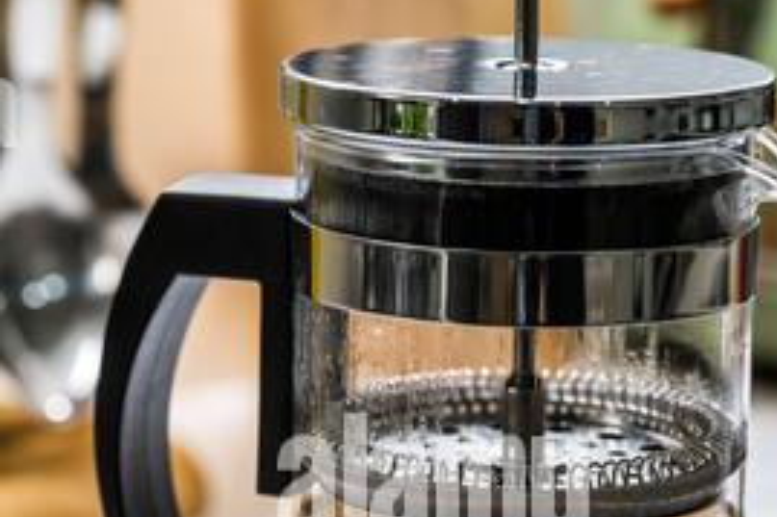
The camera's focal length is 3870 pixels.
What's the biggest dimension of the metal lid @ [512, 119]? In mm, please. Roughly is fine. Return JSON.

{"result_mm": 101}

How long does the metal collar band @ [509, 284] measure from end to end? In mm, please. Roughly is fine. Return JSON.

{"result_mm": 95}

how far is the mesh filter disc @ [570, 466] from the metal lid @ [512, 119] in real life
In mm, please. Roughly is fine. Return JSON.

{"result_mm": 84}

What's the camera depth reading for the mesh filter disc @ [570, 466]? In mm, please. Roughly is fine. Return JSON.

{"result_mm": 825}

